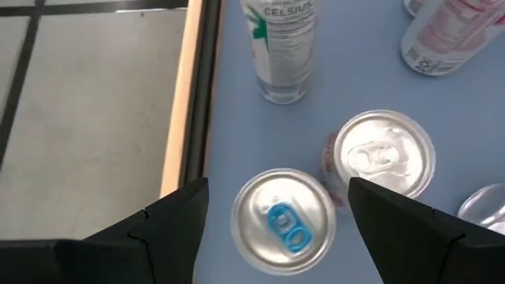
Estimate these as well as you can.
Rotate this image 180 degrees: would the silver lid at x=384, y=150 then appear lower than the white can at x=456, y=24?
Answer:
no
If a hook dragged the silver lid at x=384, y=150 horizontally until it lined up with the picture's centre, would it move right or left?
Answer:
left
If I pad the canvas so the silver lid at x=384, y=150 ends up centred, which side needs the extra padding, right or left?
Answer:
right
